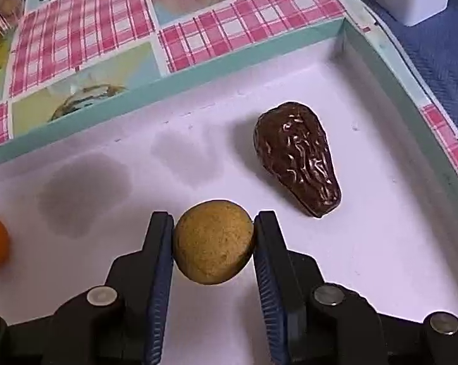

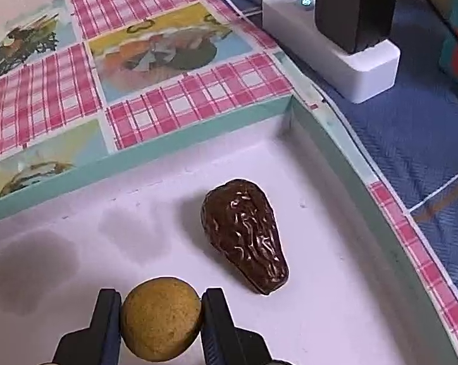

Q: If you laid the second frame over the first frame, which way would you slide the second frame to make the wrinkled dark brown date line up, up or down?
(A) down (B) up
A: B
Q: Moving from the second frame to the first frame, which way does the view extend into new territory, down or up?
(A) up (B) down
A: B
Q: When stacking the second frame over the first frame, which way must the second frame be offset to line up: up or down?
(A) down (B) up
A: B
